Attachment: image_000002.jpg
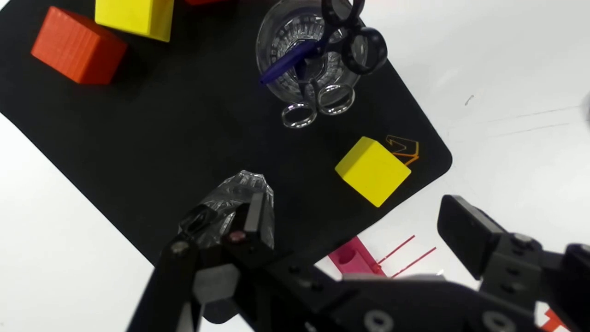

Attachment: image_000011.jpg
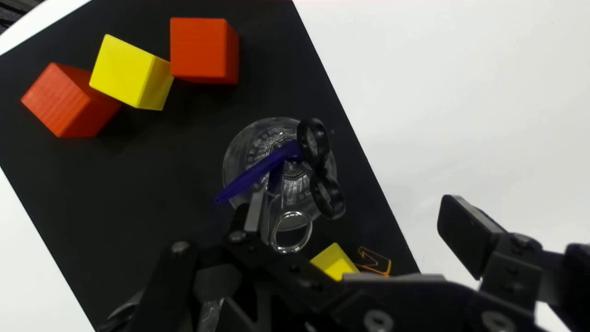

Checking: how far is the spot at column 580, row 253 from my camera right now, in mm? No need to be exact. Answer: 101 millimeters
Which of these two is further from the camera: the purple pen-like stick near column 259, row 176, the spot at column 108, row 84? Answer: the spot at column 108, row 84
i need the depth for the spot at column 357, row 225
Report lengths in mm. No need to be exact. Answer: 336 millimeters
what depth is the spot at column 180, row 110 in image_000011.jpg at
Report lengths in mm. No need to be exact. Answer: 334 millimeters
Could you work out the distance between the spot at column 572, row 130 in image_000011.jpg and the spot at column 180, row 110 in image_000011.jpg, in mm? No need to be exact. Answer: 393 millimeters
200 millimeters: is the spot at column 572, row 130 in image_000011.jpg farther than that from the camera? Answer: yes
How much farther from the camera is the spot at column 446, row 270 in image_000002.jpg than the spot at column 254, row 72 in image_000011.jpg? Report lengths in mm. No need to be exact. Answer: 72 millimeters
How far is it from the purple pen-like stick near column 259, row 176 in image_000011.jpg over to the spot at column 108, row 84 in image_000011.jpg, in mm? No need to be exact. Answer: 170 millimeters
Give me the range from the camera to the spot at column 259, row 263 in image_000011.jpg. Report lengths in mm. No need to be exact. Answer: 97 millimeters
